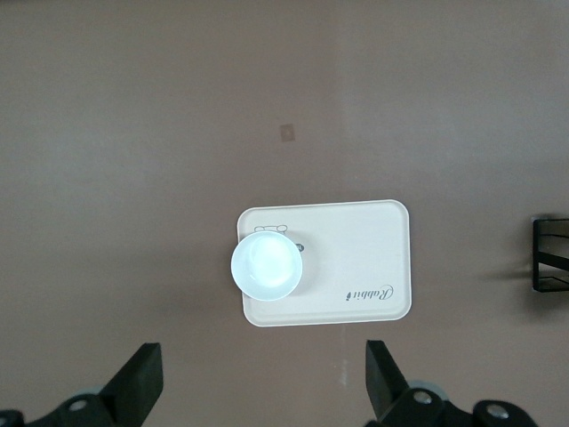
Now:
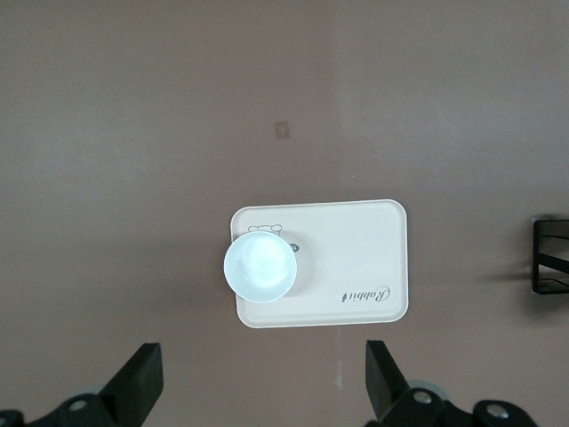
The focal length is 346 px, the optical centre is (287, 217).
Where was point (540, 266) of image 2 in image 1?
[540, 264]
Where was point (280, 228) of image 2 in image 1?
[285, 228]
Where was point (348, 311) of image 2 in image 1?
[353, 310]
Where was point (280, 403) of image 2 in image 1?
[286, 401]
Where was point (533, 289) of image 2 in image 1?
[534, 287]
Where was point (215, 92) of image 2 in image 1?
[222, 97]
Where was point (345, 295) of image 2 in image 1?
[349, 294]
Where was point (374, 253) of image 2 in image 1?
[378, 253]
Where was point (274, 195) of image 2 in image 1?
[279, 196]
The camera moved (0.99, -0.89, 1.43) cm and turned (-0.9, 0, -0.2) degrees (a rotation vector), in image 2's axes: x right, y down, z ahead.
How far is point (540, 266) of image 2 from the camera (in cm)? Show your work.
Same point in image 1: (540, 264)
Lens distortion: small
Corrected for the turn = (540, 264) rotated by (0.9, 0, 0.2) degrees = (539, 259)
Parallax in y = 259 - 266 = -7 px, too small to triangulate
Estimated depth ≈ 59.8 cm
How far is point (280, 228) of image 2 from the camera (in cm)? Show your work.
Same point in image 1: (285, 228)
Lens distortion: small
Corrected for the turn = (285, 228) rotated by (0.9, 0, 0.2) degrees = (285, 223)
Parallax in x = 285 - 280 = 5 px, too small to triangulate
Estimated depth ≈ 60.9 cm
